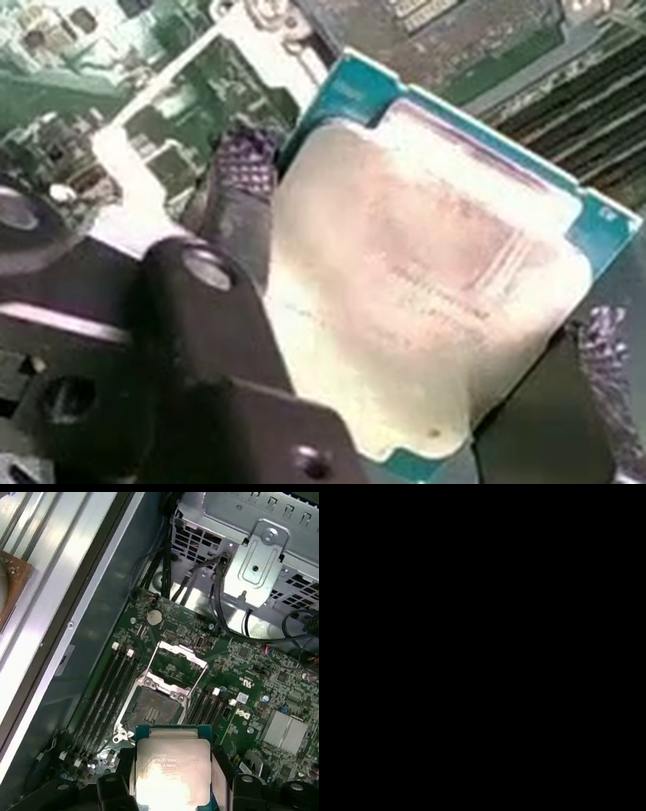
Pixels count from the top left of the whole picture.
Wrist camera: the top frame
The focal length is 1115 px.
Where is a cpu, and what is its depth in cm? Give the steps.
Location: (426, 281)
Endpoints: (273, 196), (536, 357)
Size in the image = sqrt((536 - 273)^2 + (357 - 196)^2) = 308 px
Physical size: about 4.2 cm
Depth = focal length * physical size / size in the image = 1115 * 4.2 / 308 = 15.2 cm
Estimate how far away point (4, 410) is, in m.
0.10
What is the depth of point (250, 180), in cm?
13.5
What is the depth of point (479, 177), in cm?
13.9
